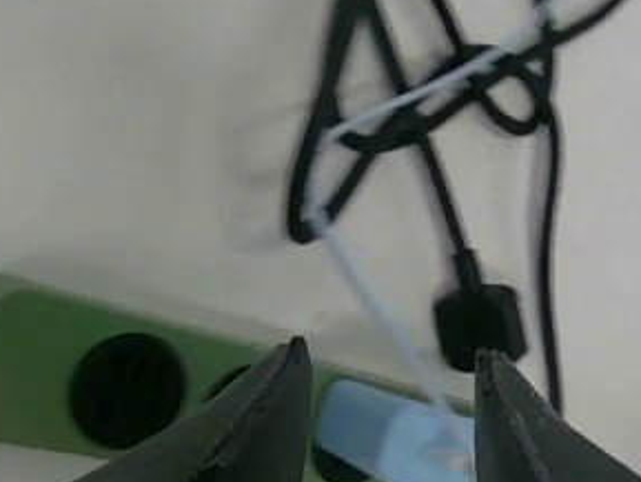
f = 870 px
So which is further, the blue plug at column 387, row 432 or pixel column 338, row 116? Answer: Pixel column 338, row 116
Can you tell me which is farther away, pixel column 369, row 221 or pixel column 540, row 380? Answer: Pixel column 540, row 380
What's the camera depth reading for pixel column 540, row 43? Answer: Roughly 38 cm
How far does pixel column 25, row 49 sit from the blue plug at column 387, row 432? Answer: Roughly 16 cm
What's the range from the camera to pixel column 442, row 221? Answer: Roughly 37 cm
